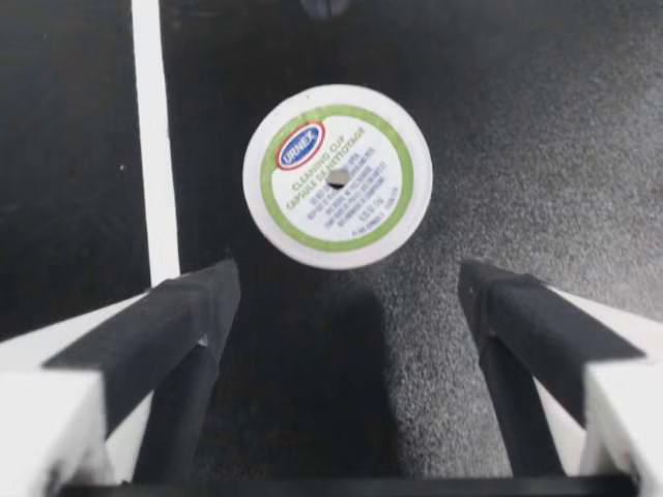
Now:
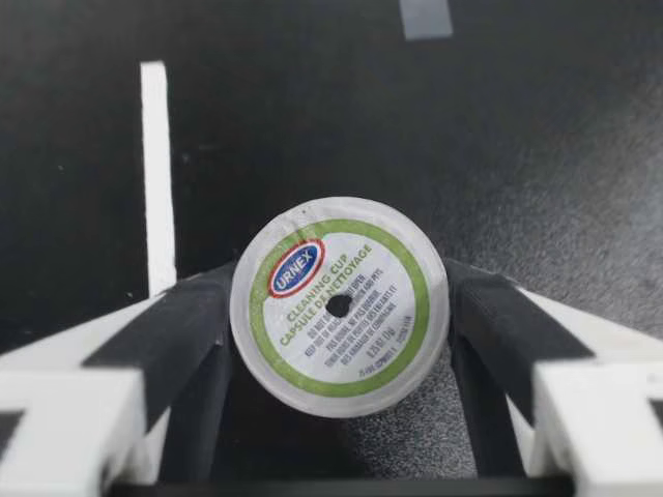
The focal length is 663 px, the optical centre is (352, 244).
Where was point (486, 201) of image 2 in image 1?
[499, 70]
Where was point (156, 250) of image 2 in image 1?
[148, 122]
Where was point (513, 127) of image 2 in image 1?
out of view
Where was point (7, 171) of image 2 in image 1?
out of view
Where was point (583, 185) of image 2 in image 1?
[603, 53]
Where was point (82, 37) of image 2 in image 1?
out of view
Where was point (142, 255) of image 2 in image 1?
[133, 127]
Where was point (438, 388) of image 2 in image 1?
[447, 265]
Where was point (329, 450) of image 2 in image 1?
[333, 327]
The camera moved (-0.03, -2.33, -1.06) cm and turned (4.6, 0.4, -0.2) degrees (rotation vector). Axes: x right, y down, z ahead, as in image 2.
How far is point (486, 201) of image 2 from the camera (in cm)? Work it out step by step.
In image 1: (499, 70)
Lens distortion: small
With the camera's turn undone = (499, 70) rotated by (-4.6, -0.4, 0.2) degrees = (492, 127)
Shift in y = 127 - 201 = -74 px
Pixels from centre = 127 - 244 = -117 px
Depth = (focal length * move down - pixels from centre * move ahead) / shift = (663 * (-2.33) - (-117) * (-1.06)) / (-74) = (-1544.79 - 124.02) / (-74) = -1668.81 / (-74) = 22.6 cm
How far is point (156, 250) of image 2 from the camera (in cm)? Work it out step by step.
In image 1: (148, 122)
Lens distortion: small
With the camera's turn undone = (148, 122) rotated by (-4.6, -0.4, 0.2) degrees = (146, 175)
Shift in y = 175 - 250 = -75 px
Pixels from centre = 175 - 244 = -69 px
Depth = (focal length * move down - pixels from centre * move ahead) / shift = (663 * (-2.33) - (-69) * (-1.06)) / (-75) = (-1544.79 - 73.14) / (-75) = -1617.93 / (-75) = 21.6 cm
